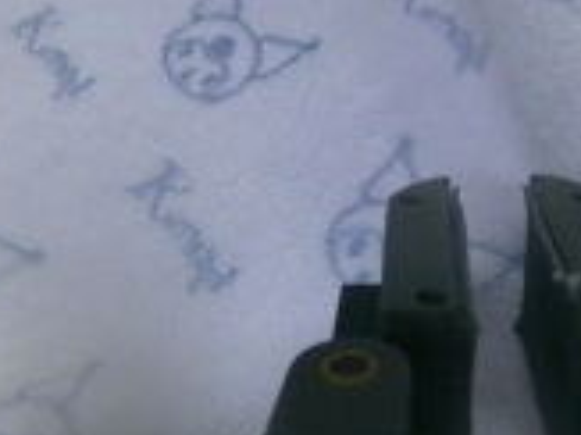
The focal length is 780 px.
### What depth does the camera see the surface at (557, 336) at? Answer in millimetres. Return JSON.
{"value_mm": 77}

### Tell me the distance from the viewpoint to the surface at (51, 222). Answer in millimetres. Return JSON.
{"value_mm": 131}

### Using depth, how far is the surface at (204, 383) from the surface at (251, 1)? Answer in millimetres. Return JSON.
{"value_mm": 69}

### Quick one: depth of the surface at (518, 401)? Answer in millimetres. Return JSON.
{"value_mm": 89}

